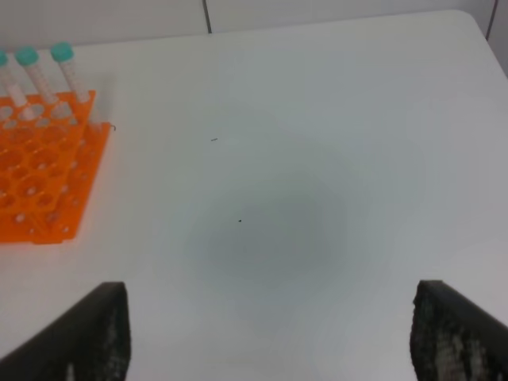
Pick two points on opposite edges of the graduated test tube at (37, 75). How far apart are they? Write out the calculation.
True size ≈ 7.8 cm
Edges: (22, 49), (62, 117)
Size in pixels = √((62 − 22)² + (117 − 49)²) = 79 px
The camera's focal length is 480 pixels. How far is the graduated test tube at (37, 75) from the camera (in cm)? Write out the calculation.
Distance = focal length × true size ÷ size in pixels = 480 × 7.8 ÷ 79 = 47.4 cm
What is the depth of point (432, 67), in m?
0.601
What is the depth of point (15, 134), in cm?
50.7
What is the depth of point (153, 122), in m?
0.573
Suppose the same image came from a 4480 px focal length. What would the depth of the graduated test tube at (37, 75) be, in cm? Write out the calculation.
Distance = focal length × true size ÷ size in pixels = 4480 × 7.8 ÷ 79 = 442.3 cm
